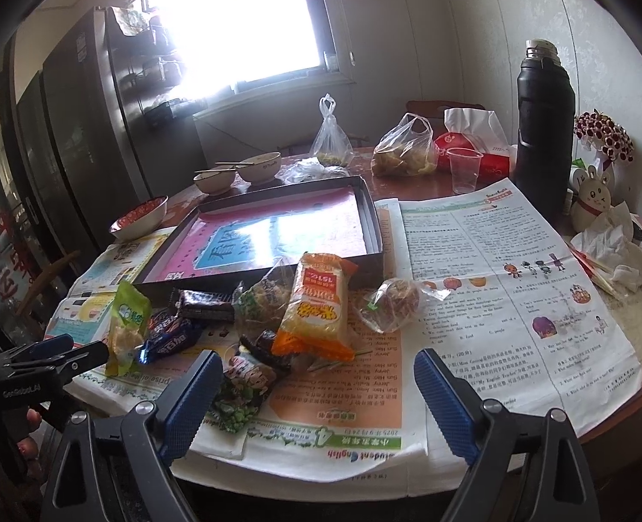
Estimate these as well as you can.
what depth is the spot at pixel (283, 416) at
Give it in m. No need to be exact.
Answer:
0.16 meters
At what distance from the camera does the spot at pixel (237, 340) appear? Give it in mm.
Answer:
226 millimeters
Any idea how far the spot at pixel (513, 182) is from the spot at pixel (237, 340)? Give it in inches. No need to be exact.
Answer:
18 inches
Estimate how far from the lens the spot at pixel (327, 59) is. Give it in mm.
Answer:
1117 millimeters
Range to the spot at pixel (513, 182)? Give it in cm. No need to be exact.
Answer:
34 centimeters
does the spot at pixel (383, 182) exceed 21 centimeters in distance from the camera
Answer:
Yep
